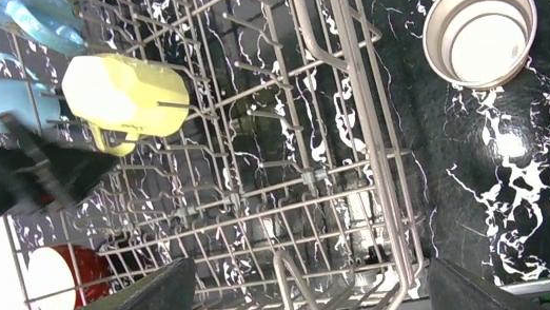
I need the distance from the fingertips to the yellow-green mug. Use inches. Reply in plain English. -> Something like 13.1 in.
